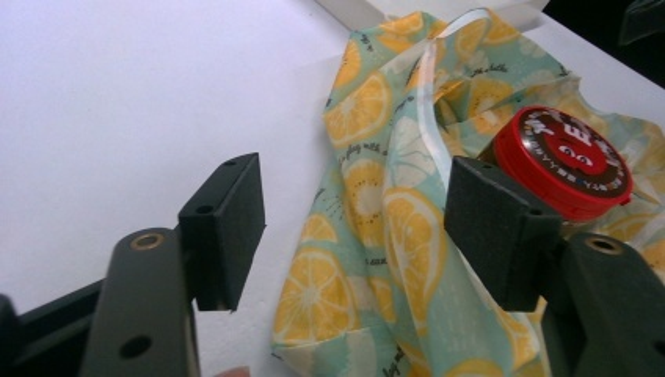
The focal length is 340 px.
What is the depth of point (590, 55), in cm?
44.2
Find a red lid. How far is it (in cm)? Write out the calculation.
Location: (563, 161)
Edge pixels: (511, 121), (620, 205)
Apparent span = √((620 − 511)² + (205 − 121)²) = 138 px
Physical span ≈ 6.2 cm
Depth = focal length × physical span ÷ apparent span = 340 × 6.2 ÷ 138 = 15.3 cm
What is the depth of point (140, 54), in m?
0.245
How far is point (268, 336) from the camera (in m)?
0.156
